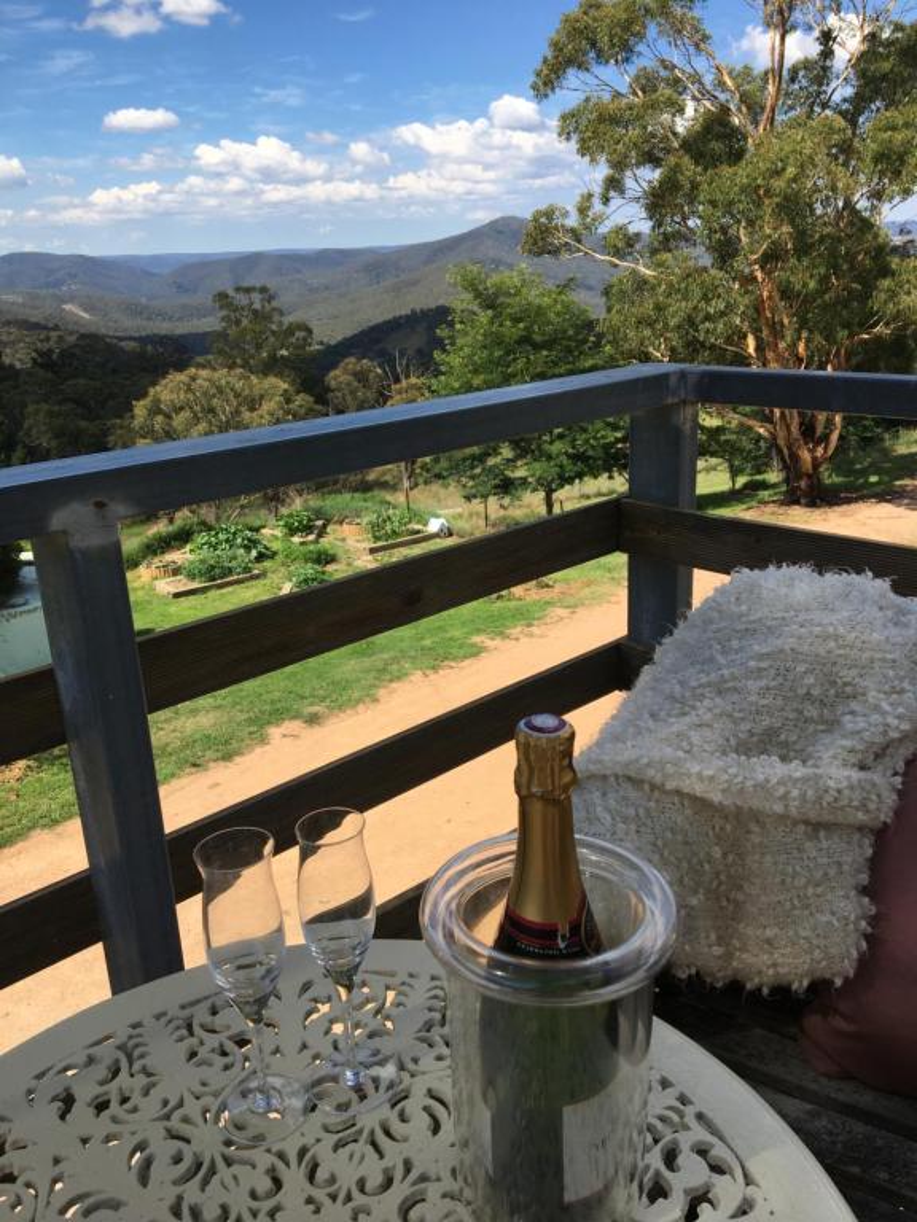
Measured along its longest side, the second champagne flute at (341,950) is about 22.2 cm.
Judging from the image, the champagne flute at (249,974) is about 22.4 cm long.
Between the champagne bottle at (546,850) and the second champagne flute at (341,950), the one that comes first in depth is the champagne bottle.
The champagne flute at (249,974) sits 109.8 cm from the camera.
